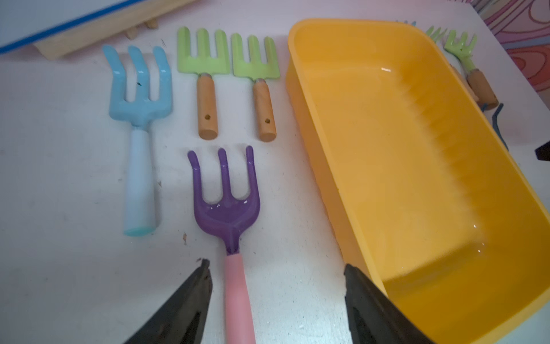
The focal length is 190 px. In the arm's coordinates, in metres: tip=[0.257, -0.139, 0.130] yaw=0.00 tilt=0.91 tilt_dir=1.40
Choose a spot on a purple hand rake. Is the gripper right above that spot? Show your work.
Purple hand rake: pixel (227, 214)
Where the gripper would land: (251, 270)
Offset right in the picture: about -0.030 m
Offset up in the picture: about 0.051 m
Picture right, in the arm's axes = (cos(yaw), sin(yaw)) = (cos(0.00), sin(0.00)) = (1.000, 0.000)
Picture up, in the arm's axes = (-sin(yaw), cos(yaw)) = (0.000, 1.000)
Move = offset right * picture right + offset up * picture up = -0.030 * (1.000, 0.000) + 0.051 * (0.000, 1.000) = (-0.030, 0.051) m
Target = tip + move = (0.257, -0.139) + (-0.030, 0.051) = (0.227, -0.088) m
Length of the move = sqrt((-0.030)^2 + 0.051^2) = 0.059 m
Lined up (within 0.02 m)? 0.059 >= 0.02, so no
